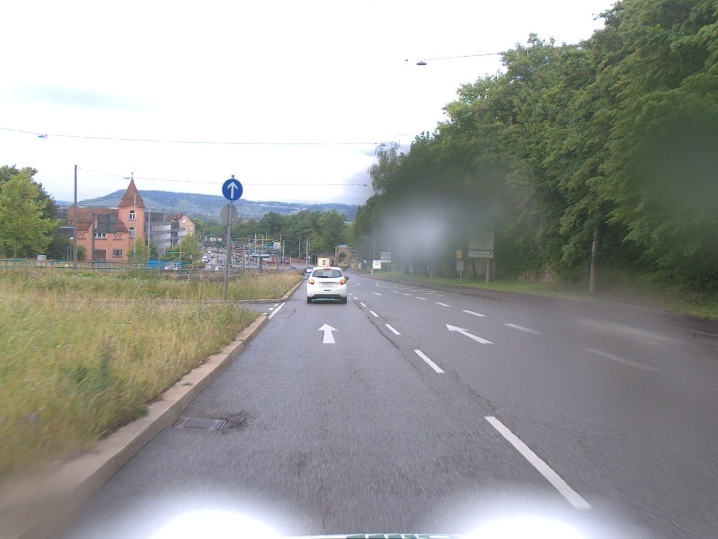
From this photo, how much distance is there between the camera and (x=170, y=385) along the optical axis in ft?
26.7

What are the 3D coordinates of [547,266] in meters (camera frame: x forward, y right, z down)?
(50.40, 13.12, -0.23)

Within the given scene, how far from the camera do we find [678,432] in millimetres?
6753

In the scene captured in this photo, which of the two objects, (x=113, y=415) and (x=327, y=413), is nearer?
(x=113, y=415)

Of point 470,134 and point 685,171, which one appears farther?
point 470,134

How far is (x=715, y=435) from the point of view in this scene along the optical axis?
21.8 ft

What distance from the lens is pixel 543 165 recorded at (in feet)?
117

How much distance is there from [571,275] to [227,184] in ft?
85.2

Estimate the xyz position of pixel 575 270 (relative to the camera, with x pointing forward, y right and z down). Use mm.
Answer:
(39968, 12013, 62)

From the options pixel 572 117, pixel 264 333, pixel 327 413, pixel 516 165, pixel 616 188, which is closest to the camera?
pixel 327 413

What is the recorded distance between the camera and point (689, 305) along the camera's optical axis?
2298 centimetres

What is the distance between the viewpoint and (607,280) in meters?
36.2

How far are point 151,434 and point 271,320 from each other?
13.5m

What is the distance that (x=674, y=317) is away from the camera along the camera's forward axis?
19824mm

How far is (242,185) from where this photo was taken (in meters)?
20.0

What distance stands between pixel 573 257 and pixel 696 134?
18.5 m

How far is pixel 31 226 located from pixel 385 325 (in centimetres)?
6694

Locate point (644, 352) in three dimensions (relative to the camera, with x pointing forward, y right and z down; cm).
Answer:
(1286, 508, 140)

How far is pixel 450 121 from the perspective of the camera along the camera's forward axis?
61.0 metres

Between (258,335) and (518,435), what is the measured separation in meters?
9.72

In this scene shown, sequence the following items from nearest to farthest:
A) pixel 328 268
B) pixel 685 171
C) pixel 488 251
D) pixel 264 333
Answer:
pixel 264 333 → pixel 685 171 → pixel 328 268 → pixel 488 251

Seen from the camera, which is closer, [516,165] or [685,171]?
[685,171]

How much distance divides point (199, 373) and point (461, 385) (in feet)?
11.3
